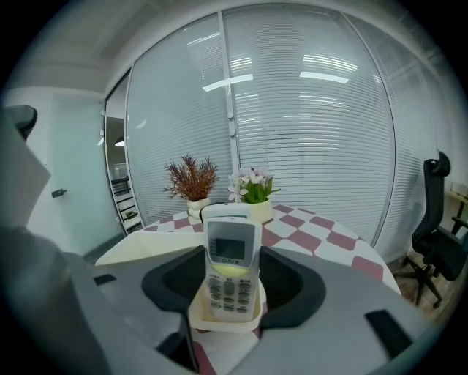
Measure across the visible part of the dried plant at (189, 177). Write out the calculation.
Actual size ≈ 20.0 cm
Opposite edges: (169, 175), (217, 180)
Size in the image = √((217 - 169)² + (180 - 175)²) = 48 px
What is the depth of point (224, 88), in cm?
48.6
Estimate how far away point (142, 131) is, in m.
0.693
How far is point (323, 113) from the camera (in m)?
0.395
